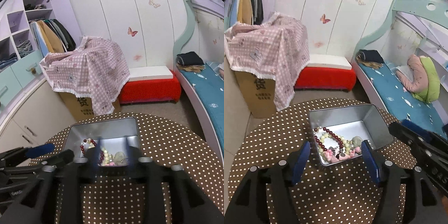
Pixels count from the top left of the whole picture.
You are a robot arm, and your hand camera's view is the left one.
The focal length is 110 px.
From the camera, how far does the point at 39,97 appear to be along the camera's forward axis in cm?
71.9

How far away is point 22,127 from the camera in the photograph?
55.6cm

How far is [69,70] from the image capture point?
0.69m

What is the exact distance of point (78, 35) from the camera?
3.464 ft

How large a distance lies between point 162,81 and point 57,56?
1.10 metres

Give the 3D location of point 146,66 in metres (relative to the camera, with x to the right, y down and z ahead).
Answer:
(0.463, -0.615, 1.307)

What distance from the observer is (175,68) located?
3.717 feet

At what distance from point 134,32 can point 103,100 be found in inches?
38.32

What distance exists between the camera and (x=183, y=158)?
170 mm

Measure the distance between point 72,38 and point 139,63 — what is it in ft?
3.09

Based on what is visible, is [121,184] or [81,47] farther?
[81,47]

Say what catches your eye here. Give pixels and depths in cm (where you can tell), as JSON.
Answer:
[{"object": "blue cover", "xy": [217, 106]}, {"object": "dark red bead bracelet", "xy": [81, 147]}, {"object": "open silver tin", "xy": [103, 123], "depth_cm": 21.8}, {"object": "brown dotted cloth", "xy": [169, 146], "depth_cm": 20.3}, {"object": "pink checked cloth", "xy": [87, 69], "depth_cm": 66.3}, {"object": "grey-green pendant", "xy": [120, 156], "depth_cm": 21.1}]

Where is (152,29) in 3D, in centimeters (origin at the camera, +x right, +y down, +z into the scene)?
(49.2, -99.9, 93.1)

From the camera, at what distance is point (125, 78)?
1139 mm

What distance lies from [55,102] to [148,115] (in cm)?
88.4

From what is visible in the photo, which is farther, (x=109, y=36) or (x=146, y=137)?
(x=109, y=36)

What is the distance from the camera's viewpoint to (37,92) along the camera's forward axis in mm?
705

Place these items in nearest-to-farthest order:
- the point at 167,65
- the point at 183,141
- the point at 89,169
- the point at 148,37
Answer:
the point at 89,169
the point at 183,141
the point at 148,37
the point at 167,65
